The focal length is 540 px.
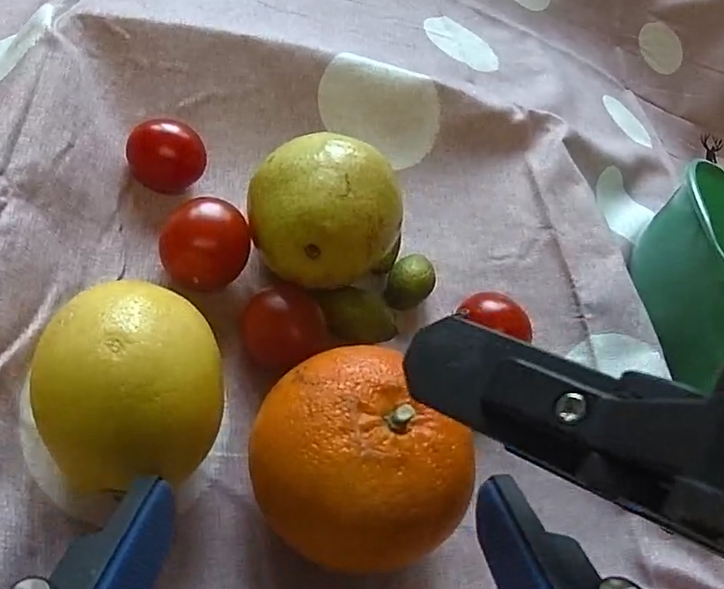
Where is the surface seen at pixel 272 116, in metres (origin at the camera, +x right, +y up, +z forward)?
(-0.040, 0.081, 0.235)

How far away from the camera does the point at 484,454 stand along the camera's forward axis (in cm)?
19.4

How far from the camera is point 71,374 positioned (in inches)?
4.23

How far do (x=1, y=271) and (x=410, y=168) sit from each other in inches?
7.57

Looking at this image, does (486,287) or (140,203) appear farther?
(486,287)

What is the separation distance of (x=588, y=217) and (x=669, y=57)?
1.496 ft

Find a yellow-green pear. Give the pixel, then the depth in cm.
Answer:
(322, 209), 16.0 cm

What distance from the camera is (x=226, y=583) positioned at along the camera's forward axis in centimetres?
13.1

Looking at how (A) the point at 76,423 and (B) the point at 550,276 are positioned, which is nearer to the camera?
(A) the point at 76,423

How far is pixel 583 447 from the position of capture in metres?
0.078

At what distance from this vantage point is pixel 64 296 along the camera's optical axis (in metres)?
0.153

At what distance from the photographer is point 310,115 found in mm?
244

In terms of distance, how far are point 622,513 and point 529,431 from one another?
15.1cm

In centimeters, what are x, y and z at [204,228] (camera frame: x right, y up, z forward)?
(-5.0, 2.2, 16.9)

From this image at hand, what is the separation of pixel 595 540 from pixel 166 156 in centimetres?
22.6

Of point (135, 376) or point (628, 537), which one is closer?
point (135, 376)

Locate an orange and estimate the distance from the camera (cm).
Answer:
(363, 458), 12.2 cm

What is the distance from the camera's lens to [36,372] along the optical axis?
0.112 m

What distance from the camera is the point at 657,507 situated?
6.5cm

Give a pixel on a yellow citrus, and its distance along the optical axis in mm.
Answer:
(124, 386), 108 mm
